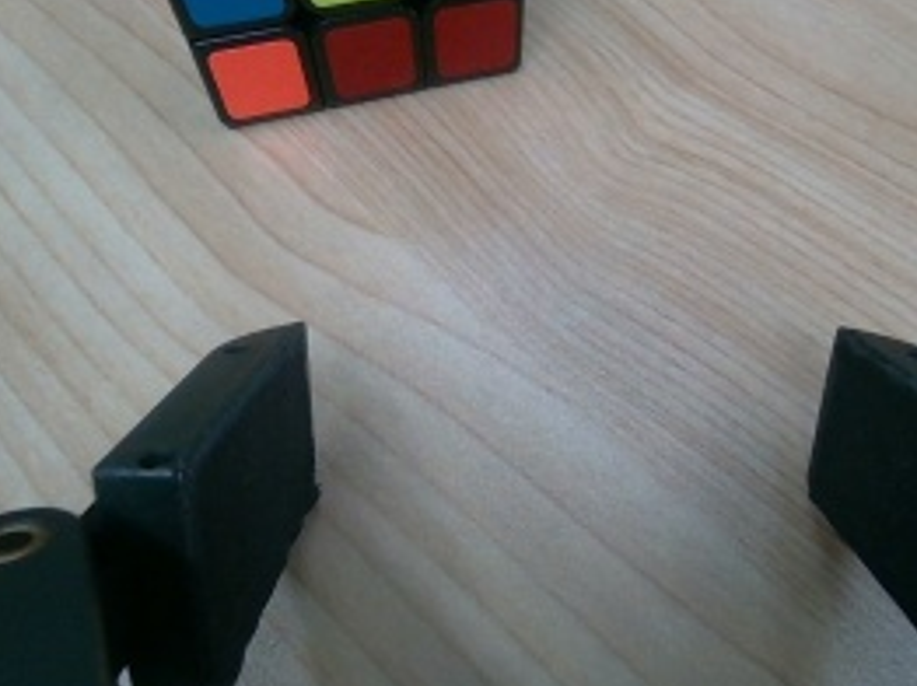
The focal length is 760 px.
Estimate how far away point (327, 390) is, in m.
0.111
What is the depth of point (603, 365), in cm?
11.3
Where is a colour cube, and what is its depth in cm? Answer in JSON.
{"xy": [337, 15], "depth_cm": 12.2}
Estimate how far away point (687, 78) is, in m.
0.142
